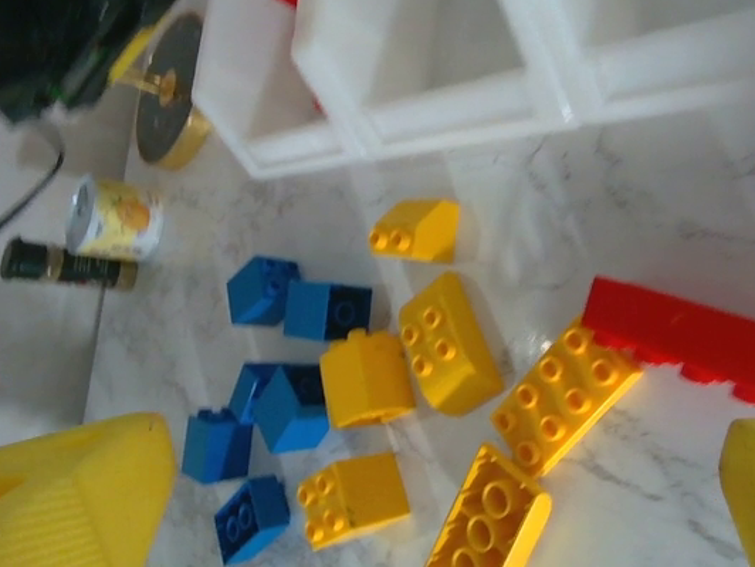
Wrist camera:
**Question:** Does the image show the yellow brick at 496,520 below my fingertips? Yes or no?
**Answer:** yes

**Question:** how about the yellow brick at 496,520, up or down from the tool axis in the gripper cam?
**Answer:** down

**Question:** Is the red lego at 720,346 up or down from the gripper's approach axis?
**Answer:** down

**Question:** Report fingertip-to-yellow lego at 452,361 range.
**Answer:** 15.9 centimetres

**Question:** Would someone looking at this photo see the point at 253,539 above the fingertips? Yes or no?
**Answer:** no

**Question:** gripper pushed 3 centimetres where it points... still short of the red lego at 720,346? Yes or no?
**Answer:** yes

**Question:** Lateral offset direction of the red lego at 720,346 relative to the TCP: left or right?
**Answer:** right

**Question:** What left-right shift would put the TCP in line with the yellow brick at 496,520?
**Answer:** 1.9 centimetres right

